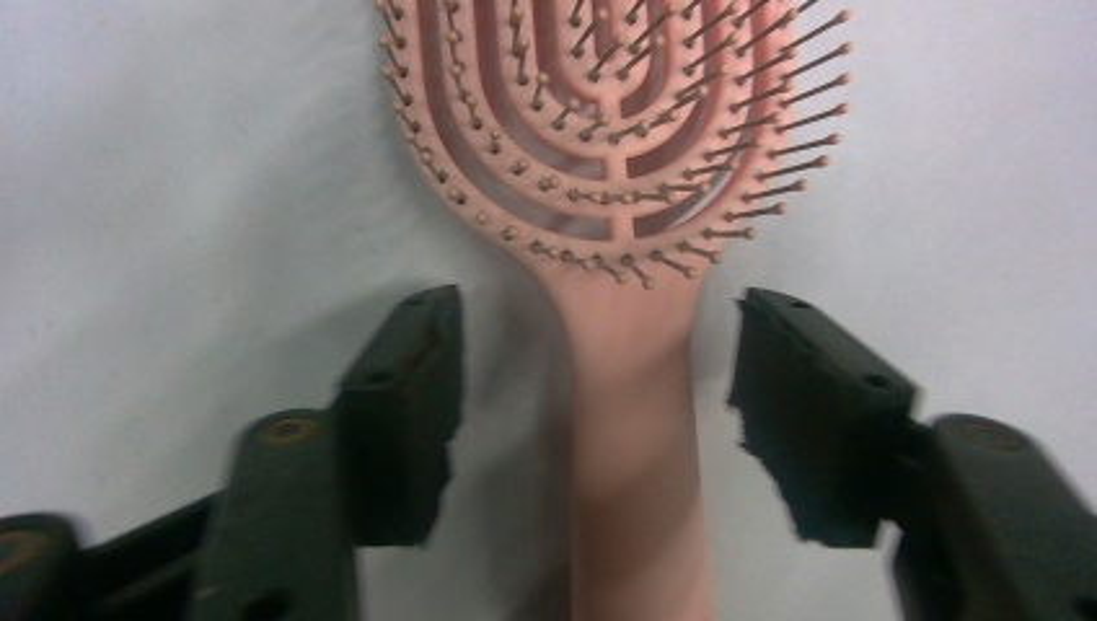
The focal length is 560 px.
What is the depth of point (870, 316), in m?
0.12
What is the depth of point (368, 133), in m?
0.10
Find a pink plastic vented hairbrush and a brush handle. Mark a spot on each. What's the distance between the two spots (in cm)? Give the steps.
Pink plastic vented hairbrush: at (604, 130), depth ~ 9.7 cm
Brush handle: at (642, 575), depth ~ 8.6 cm
Difference across the image ~ 7.2 cm
Depth difference = 9.7 - 8.6 = 1.1 cm
Distance = sqrt(difference across the image**2 + depth difference**2) = sqrt(7.2**2 + 1.1**2) = 7.3 cm
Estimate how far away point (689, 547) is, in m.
0.09
